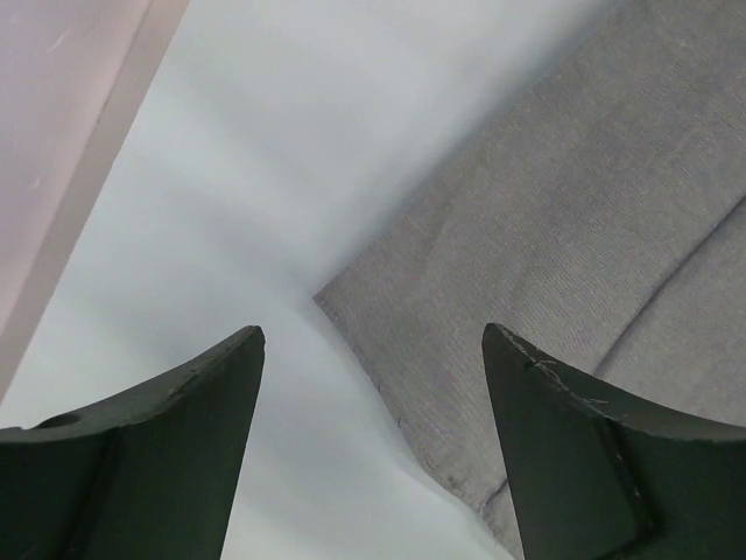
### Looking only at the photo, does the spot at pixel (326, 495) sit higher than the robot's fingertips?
nope

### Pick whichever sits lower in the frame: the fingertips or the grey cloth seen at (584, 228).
the fingertips

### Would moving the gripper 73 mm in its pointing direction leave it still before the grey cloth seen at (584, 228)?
nope

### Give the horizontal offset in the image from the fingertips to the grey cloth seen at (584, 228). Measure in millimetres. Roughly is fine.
right by 88 mm

